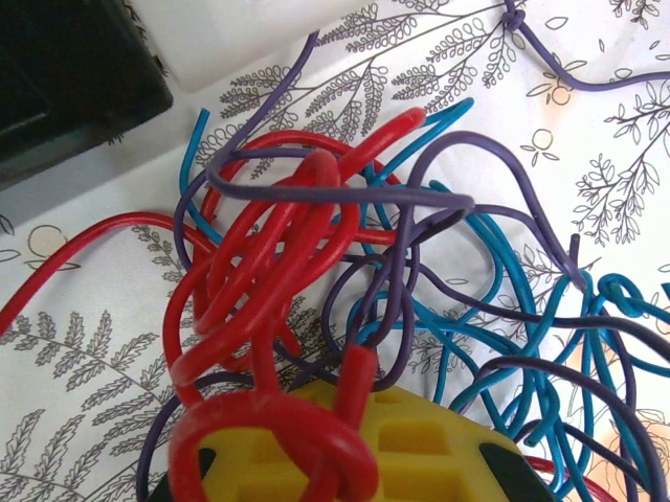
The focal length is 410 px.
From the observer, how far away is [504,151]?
3.74 inches

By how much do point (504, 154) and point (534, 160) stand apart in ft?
0.05

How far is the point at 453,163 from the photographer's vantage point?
0.10 metres

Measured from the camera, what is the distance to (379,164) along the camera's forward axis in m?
0.09

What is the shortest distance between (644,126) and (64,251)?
5.83 inches

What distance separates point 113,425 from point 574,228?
0.403 ft

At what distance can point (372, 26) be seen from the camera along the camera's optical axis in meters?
0.10

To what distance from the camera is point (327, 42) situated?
0.10 meters

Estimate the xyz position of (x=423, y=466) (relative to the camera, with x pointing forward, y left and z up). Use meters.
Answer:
(0.059, -0.012, -0.031)

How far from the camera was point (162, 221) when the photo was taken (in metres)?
0.09

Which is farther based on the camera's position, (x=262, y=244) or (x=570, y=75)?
(x=570, y=75)

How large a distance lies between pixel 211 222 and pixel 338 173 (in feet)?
0.14

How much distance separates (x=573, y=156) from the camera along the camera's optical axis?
4.23 inches

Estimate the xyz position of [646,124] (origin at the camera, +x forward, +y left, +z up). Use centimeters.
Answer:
(11.1, -8.5, 3.5)

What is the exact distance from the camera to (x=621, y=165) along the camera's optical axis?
11.0 cm

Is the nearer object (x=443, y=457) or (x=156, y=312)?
(x=443, y=457)
